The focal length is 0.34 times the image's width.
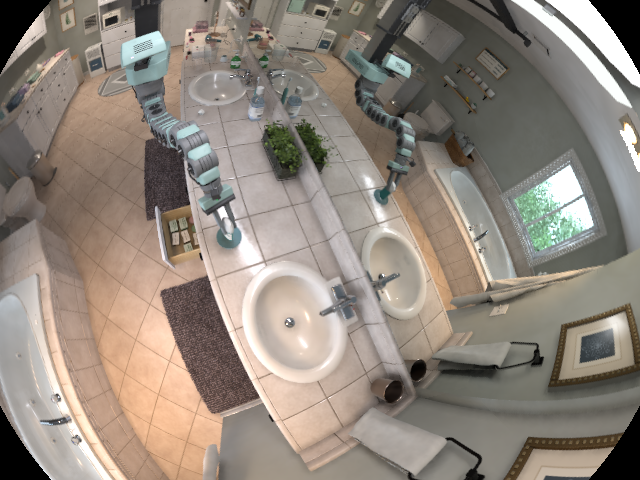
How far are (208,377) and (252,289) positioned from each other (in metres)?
1.033

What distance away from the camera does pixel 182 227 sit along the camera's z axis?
1347 mm

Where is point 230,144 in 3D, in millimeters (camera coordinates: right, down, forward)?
(-452, -483, 961)

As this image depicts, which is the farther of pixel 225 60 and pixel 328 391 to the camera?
pixel 225 60

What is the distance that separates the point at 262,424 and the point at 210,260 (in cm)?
97.7

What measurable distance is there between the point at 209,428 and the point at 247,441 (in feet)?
2.067

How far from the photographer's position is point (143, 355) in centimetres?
103.8

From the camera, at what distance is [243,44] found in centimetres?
126.6

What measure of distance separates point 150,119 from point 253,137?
21.57 inches

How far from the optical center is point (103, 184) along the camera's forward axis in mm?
1265

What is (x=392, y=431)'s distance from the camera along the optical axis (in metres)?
0.474

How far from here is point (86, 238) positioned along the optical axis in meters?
1.079

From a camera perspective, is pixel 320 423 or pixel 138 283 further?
pixel 138 283

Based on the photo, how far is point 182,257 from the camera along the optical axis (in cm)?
122.0

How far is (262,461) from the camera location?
1.796 feet

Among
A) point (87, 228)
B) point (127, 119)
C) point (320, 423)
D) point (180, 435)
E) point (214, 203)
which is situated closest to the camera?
point (214, 203)

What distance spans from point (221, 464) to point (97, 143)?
3.003m

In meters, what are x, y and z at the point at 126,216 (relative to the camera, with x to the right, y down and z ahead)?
(-1.623, -0.197, 1.304)

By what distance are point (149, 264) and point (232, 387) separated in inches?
43.11

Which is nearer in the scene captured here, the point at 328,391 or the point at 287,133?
the point at 328,391

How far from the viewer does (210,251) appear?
0.764m

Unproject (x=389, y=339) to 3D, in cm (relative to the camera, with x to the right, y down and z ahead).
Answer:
(27.2, 38.9, 75.9)

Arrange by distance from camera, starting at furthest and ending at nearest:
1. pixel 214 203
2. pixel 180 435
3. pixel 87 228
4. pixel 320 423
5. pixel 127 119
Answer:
pixel 127 119 > pixel 87 228 > pixel 180 435 > pixel 320 423 > pixel 214 203
